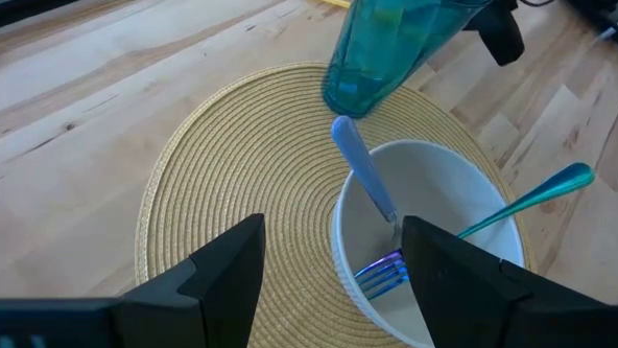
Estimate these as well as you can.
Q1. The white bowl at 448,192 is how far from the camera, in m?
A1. 0.323m

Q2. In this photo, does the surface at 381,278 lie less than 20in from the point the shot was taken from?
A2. yes

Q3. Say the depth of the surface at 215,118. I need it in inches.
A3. 13.3in

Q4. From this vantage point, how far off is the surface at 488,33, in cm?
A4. 40.0cm

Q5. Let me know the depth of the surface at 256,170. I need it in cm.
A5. 33.0cm

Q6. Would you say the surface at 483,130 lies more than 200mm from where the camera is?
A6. yes

